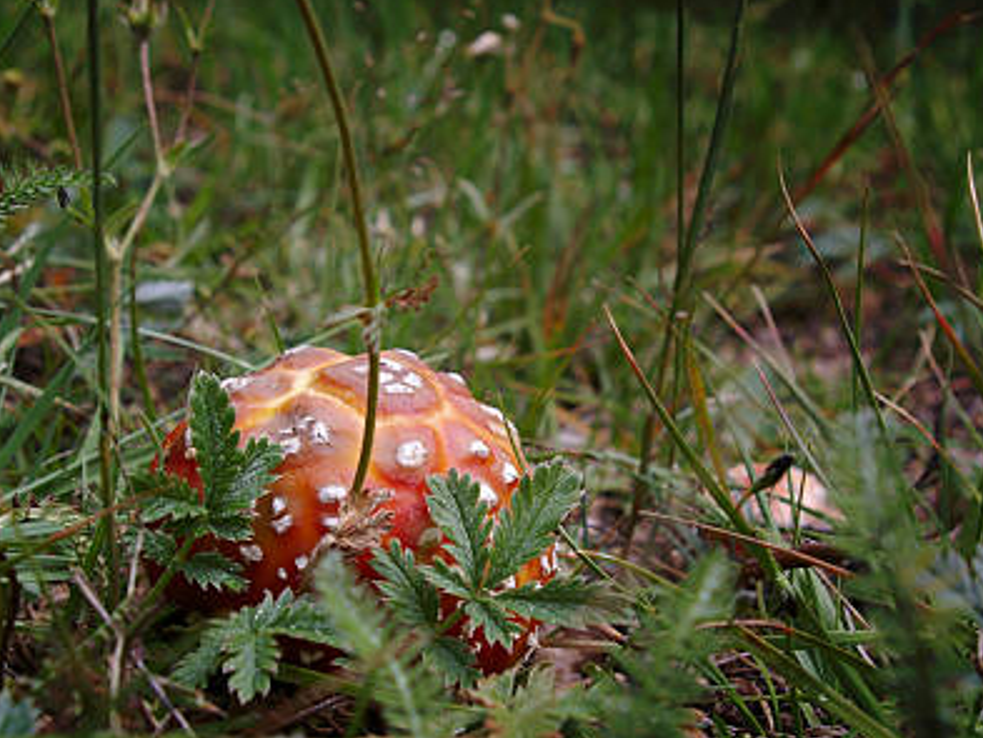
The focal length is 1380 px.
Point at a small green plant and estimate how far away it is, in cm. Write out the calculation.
Position in the image: (211, 494)
Endpoints: (186, 579), (226, 391)
Apparent size = sqrt((226 - 186)**2 + (579 - 391)**2) = 192 px
Physical size ~ 4.3 cm
Depth = focal length * physical size / apparent size = 1380 * 4.3 / 192 = 30.9 cm
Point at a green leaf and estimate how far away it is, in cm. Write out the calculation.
Position in the image: (251, 644)
Endpoints: (181, 681), (316, 609)
Apparent size = sqrt((316 - 181)**2 + (681 - 609)**2) = 153 px
Physical size ~ 3.3 cm
Depth = focal length * physical size / apparent size = 1380 * 3.3 / 153 = 29.8 cm
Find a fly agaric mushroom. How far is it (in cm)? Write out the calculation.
Position in the image: (328, 469)
Endpoints: (173, 474), (524, 464)
Apparent size = sqrt((524 - 173)**2 + (474 - 464)**2) = 351 px
Physical size ~ 8.3 cm
Depth = focal length * physical size / apparent size = 1380 * 8.3 / 351 = 32.6 cm
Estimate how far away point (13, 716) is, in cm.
25.3
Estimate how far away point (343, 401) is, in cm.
33.2
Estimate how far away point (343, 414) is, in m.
0.33
